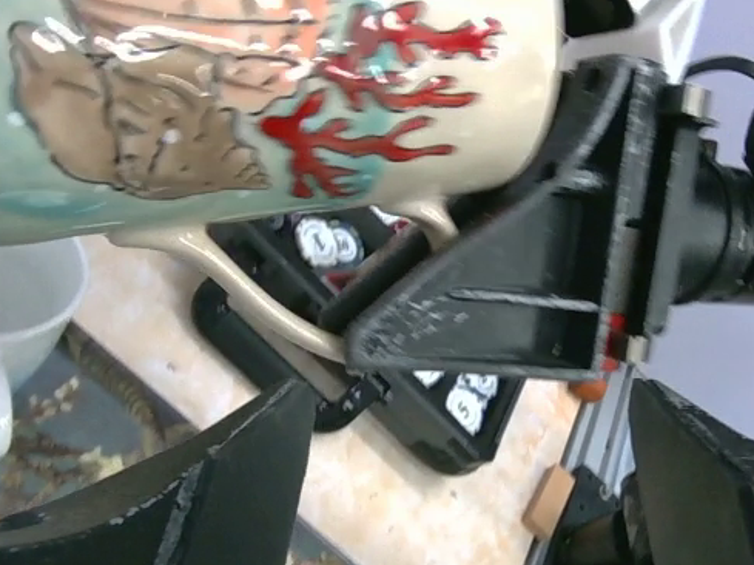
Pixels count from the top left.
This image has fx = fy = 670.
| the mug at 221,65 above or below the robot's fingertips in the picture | Above. |
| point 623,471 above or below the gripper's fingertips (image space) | Below. |
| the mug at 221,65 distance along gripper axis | 38mm. |
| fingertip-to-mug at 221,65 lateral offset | Left by 48mm. |
